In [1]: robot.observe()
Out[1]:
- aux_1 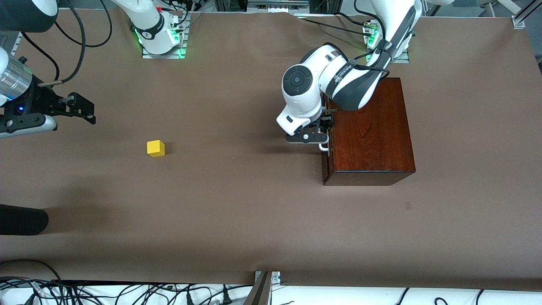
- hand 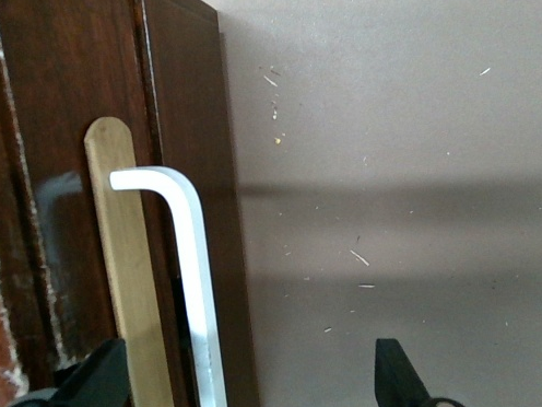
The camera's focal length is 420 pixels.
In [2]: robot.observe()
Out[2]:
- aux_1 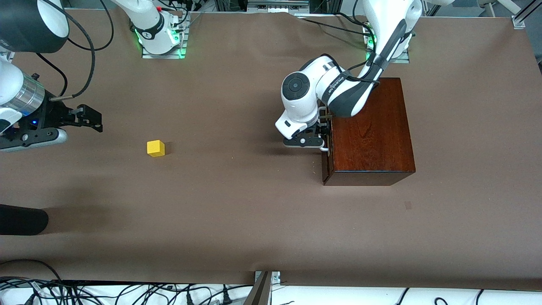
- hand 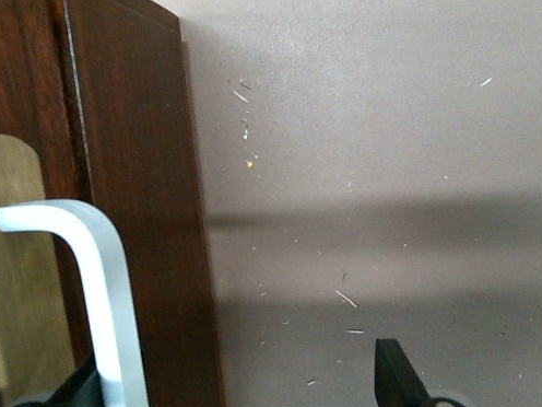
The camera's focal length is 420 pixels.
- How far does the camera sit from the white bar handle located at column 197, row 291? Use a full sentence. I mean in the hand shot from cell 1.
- Looking through the camera, the white bar handle located at column 197, row 291 is about 17 cm away.
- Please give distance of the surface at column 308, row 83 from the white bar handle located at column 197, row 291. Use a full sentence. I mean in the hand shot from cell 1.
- As the crow flies, the surface at column 308, row 83 to the white bar handle located at column 197, row 291 is 18 cm.
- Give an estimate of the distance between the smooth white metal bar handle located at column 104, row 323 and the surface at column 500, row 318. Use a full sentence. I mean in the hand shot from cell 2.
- The smooth white metal bar handle located at column 104, row 323 and the surface at column 500, row 318 are 23 cm apart.
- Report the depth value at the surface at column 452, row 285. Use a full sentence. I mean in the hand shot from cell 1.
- The camera's distance to the surface at column 452, row 285 comes out to 30 cm.
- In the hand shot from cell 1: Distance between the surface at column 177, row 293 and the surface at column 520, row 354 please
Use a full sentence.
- Taking depth into account, the surface at column 177, row 293 and the surface at column 520, row 354 are 25 cm apart.
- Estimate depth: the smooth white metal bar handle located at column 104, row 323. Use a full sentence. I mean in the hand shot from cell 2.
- The scene depth at the smooth white metal bar handle located at column 104, row 323 is 12 cm.
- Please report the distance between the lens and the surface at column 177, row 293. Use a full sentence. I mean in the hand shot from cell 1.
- The scene depth at the surface at column 177, row 293 is 21 cm.
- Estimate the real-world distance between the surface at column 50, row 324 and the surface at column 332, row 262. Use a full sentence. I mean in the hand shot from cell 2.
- From the surface at column 50, row 324 to the surface at column 332, row 262 it is 17 cm.
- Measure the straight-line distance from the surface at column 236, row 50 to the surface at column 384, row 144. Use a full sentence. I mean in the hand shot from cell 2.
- A straight line from the surface at column 236, row 50 to the surface at column 384, row 144 would be 10 cm long.
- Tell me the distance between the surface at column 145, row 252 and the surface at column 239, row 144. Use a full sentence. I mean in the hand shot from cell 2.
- Taking depth into account, the surface at column 145, row 252 and the surface at column 239, row 144 are 10 cm apart.
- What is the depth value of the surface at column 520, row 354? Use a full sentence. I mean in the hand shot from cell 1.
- The surface at column 520, row 354 lies at roughly 30 cm from the camera.
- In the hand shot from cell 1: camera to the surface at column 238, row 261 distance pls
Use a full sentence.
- From where the picture was taken, the surface at column 238, row 261 is about 32 cm away.
